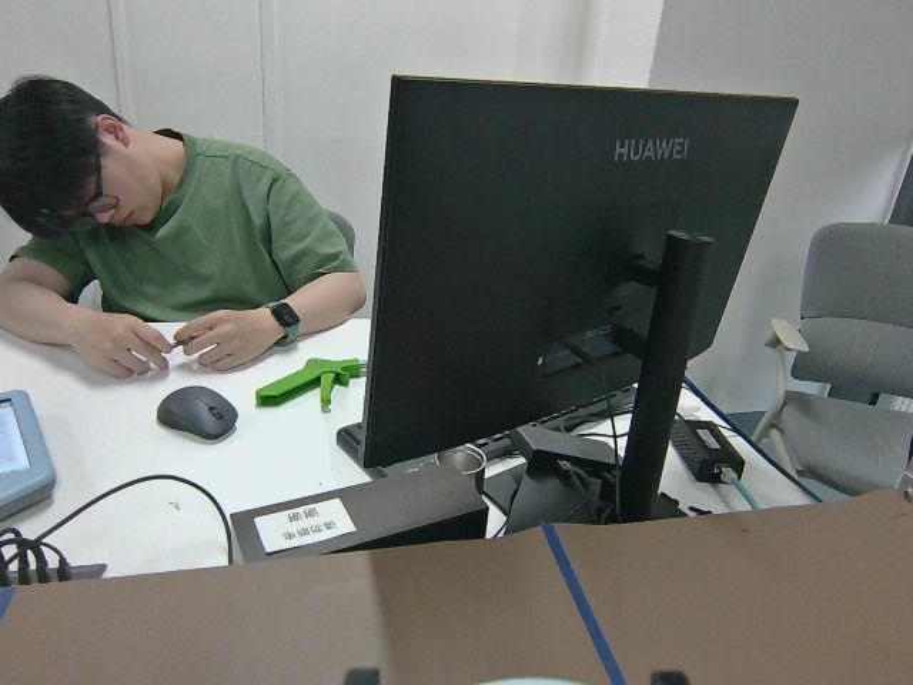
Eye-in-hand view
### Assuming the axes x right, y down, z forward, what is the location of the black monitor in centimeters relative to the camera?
(5.8, -11.6, 52.0)

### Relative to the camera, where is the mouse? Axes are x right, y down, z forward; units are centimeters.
(-32.5, 8.6, 81.5)

